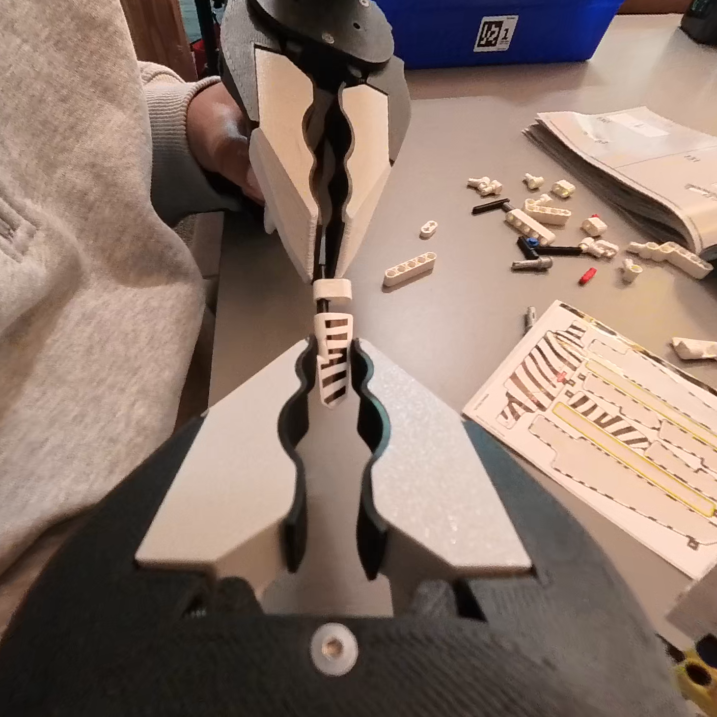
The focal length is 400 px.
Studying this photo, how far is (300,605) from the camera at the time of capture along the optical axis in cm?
14.5

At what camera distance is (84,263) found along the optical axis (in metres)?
0.182

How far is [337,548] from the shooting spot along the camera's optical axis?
15.9cm

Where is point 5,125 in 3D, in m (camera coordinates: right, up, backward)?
(-0.138, 0.090, -0.149)

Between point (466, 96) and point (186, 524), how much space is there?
19.26 inches

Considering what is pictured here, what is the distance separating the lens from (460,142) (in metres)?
0.369

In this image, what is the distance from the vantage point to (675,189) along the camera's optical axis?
11.83 inches

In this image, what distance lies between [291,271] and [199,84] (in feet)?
0.388

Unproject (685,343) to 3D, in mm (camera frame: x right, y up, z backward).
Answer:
(179, 8, -231)

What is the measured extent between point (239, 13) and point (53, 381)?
0.573 ft

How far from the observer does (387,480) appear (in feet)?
0.255

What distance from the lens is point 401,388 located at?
0.346 ft

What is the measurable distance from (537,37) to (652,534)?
51.9 centimetres

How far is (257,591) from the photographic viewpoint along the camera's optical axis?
7.2 centimetres

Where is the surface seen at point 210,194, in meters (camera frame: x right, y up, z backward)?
(-0.098, 0.107, -0.259)

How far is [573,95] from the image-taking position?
1.443 ft

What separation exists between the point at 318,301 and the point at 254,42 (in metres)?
0.115

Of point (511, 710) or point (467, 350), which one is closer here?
point (511, 710)

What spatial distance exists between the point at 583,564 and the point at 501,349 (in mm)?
173
